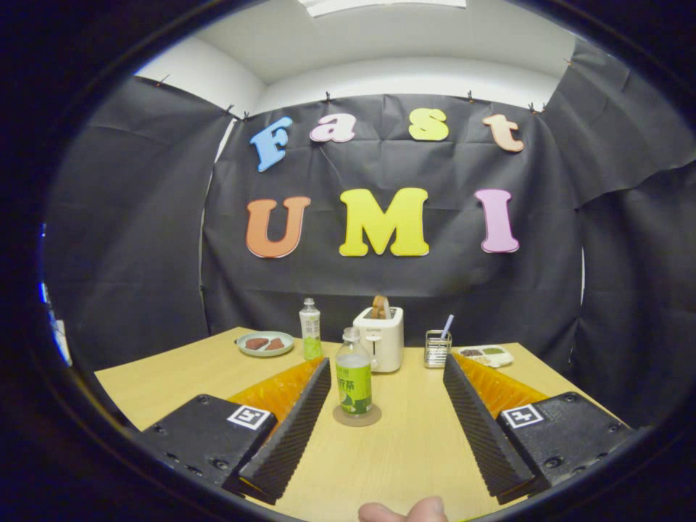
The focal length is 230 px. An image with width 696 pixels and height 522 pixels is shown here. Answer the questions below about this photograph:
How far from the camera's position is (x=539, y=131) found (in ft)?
2.134

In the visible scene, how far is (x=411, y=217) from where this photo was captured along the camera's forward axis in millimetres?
832

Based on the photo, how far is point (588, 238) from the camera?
0.535 m

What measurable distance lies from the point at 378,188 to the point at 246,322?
904mm

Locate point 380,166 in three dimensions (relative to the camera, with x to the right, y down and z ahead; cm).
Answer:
(11.8, -44.6, 88.1)

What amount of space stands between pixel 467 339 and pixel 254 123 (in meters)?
1.721

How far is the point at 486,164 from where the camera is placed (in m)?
0.752

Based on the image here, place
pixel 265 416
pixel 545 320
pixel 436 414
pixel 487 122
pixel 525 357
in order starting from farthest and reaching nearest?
1. pixel 487 122
2. pixel 545 320
3. pixel 525 357
4. pixel 436 414
5. pixel 265 416

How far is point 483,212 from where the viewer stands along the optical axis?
75.1 cm

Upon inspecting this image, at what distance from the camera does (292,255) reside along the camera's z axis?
0.946 m

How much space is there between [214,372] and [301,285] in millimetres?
528

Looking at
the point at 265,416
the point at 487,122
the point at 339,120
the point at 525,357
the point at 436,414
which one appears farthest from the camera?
the point at 339,120

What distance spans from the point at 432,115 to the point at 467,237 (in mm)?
693

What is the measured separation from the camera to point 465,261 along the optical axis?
2.500 feet

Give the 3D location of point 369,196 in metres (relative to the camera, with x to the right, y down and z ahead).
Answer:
(0.077, -0.291, 0.882)

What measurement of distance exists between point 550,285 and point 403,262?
610 mm

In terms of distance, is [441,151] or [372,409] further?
[441,151]

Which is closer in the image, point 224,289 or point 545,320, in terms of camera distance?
point 545,320

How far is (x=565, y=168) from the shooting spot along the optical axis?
60.6cm

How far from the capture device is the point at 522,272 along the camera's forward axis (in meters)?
0.692

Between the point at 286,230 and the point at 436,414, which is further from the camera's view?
the point at 286,230

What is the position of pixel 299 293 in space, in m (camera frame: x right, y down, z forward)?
(-0.197, 0.150, 0.923)

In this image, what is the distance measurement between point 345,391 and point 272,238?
2.606 feet
